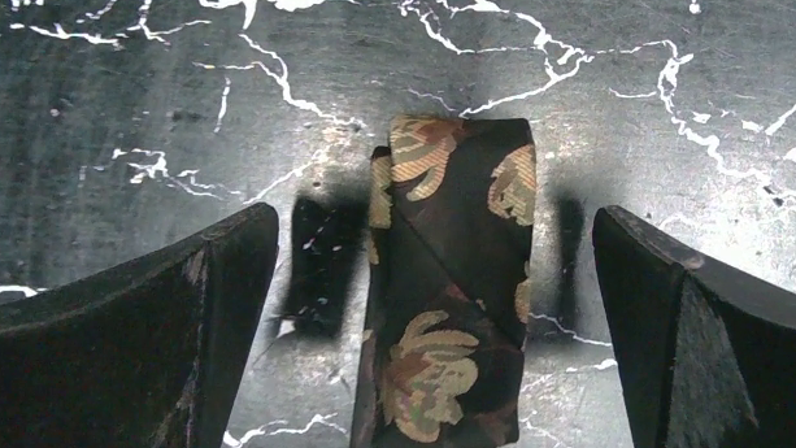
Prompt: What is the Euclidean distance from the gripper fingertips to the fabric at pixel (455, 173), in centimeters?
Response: 2.5

